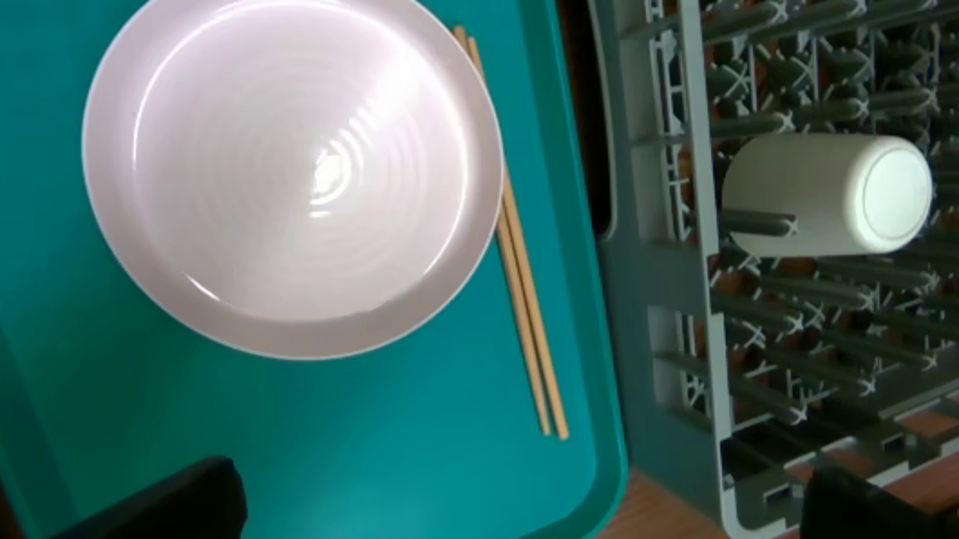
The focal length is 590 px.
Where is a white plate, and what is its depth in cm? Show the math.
Position in the image: (292, 145)
Opposite edges: (84, 157), (502, 157)
Size in pixels = 502 − 84 = 418 px
Real size ≈ 18.5 cm
Depth = focal length × real size ÷ size in pixels = 590 × 18.5 ÷ 418 = 26.1 cm
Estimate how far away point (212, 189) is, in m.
0.276
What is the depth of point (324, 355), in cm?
29.5
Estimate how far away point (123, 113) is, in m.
0.251
